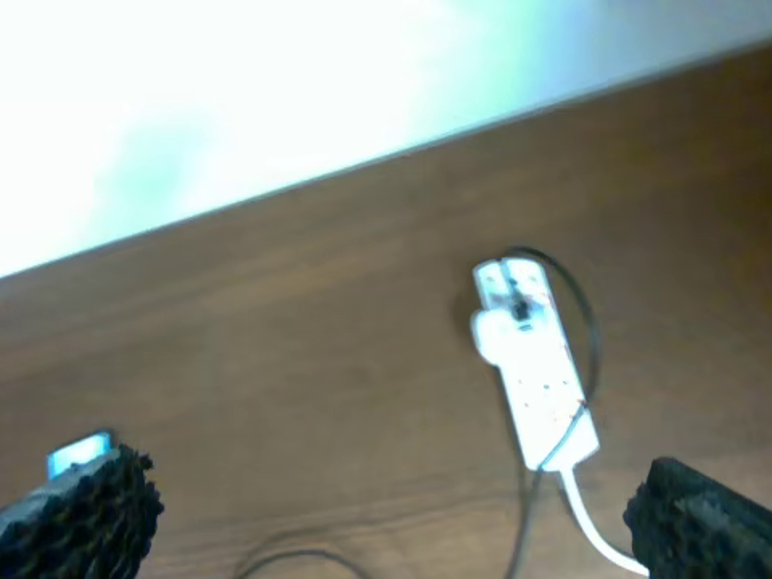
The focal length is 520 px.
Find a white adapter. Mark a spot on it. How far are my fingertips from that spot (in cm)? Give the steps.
Where the fingertips would meet: at (396, 479), depth ≈ 9.5 cm
White adapter: at (518, 327), depth ≈ 48.3 cm
Ahead = object depth - fingertip depth = 48.3 - 9.5 = 38.8 cm
Right of the fingertips ≈ 11.2 cm
Down from the fingertips ≈ 0.2 cm
Total distance = √(ahead² + right² + down²) = √(38.8² + 11.2² + 0.2²) = 40.4 cm
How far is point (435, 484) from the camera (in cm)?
50.3
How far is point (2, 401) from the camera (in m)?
0.64
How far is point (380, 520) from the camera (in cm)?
50.0
